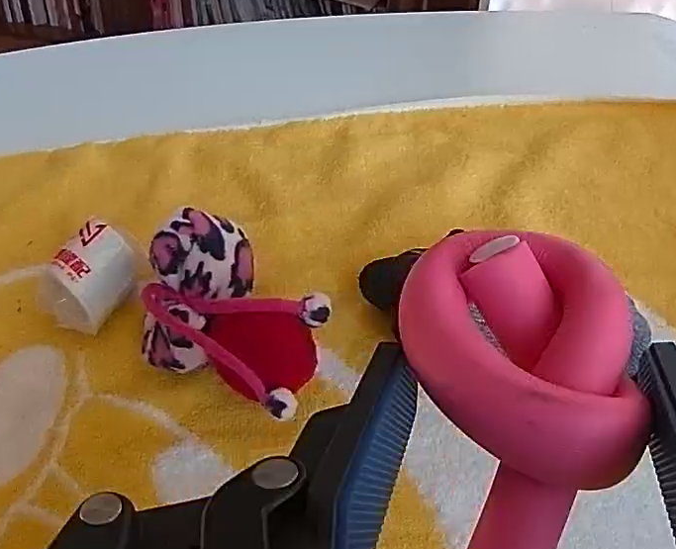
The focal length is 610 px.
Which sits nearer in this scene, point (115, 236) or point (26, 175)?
point (115, 236)

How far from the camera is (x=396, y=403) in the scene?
0.346ft

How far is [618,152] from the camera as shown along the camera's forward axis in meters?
0.34

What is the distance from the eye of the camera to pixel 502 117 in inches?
14.40

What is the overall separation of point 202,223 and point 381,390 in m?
0.15

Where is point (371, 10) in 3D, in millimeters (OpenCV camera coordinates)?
(58, -637, 1393)

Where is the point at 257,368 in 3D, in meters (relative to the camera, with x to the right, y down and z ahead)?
(-0.030, 0.034, 0.223)

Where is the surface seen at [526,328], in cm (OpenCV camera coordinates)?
(3.6, 1.1, 11.4)

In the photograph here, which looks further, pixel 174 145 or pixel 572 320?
pixel 174 145

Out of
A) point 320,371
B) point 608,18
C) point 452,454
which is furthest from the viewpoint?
point 608,18

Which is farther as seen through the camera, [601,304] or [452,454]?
[452,454]

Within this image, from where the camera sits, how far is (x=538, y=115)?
14.35 inches

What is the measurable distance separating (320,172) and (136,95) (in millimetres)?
174

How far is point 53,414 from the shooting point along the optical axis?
0.790ft

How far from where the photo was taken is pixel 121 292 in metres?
0.27

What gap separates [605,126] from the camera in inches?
13.97

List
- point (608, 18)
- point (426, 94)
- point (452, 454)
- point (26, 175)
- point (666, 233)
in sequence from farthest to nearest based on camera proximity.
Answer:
point (608, 18) → point (426, 94) → point (26, 175) → point (666, 233) → point (452, 454)

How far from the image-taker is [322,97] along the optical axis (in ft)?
1.30

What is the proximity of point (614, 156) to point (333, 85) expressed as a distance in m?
0.20

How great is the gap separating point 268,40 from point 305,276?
0.25 metres

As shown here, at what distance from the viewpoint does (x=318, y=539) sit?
76mm

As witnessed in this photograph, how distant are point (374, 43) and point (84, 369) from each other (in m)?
0.32

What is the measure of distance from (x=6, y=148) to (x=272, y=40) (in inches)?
8.79
